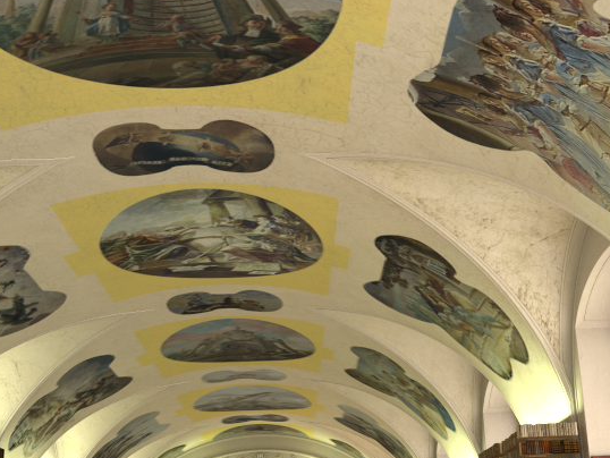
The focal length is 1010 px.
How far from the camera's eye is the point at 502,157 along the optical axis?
11.6 m

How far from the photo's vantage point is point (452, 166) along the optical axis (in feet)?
41.0

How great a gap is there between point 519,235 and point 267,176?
3.77m

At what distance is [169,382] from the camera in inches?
1099

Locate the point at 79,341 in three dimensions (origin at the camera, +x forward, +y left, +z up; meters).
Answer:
(21.58, 4.80, -2.41)

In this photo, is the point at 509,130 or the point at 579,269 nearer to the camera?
the point at 509,130

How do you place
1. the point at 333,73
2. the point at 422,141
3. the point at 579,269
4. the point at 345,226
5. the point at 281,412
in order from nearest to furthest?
the point at 333,73 → the point at 422,141 → the point at 579,269 → the point at 345,226 → the point at 281,412

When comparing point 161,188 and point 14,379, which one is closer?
point 161,188

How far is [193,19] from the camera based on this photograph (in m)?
10.8

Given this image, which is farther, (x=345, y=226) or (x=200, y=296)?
(x=200, y=296)

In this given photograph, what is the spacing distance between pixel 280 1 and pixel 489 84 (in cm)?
230

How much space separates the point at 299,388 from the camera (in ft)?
98.6

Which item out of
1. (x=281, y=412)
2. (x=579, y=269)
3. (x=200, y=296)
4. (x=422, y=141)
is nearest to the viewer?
(x=422, y=141)

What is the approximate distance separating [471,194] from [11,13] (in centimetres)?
661

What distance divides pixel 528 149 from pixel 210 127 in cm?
431

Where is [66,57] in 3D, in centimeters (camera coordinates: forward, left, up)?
(1133, 263, 189)

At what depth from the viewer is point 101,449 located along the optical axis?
3048 centimetres

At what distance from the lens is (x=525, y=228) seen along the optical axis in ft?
47.3

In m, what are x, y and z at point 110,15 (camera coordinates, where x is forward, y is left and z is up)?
(10.66, 2.01, 2.21)

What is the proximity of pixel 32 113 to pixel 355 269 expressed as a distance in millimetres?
7258

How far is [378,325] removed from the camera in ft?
70.4

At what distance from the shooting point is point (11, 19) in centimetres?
1048

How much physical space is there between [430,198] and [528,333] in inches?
113
